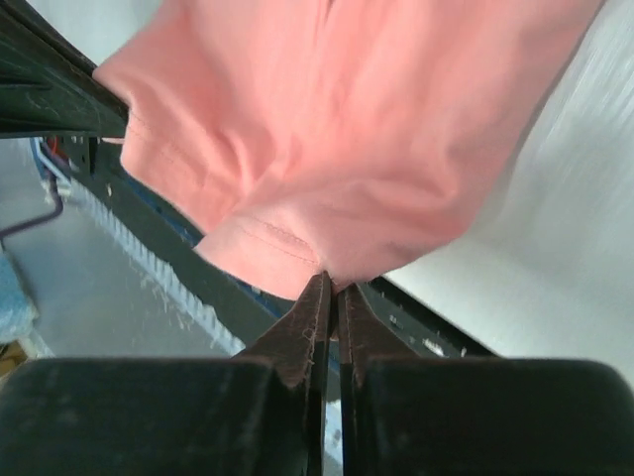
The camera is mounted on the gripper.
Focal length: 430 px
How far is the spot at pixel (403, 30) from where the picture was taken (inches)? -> Depth: 6.1in.
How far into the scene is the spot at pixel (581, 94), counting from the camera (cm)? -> The camera is 12.9cm from the spot at pixel (581, 94).
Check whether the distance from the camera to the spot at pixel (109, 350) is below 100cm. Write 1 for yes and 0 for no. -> 1
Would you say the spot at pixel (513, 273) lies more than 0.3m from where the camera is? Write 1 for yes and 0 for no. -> 0
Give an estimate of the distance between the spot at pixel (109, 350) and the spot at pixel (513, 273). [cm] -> Straight line: 46.0cm.
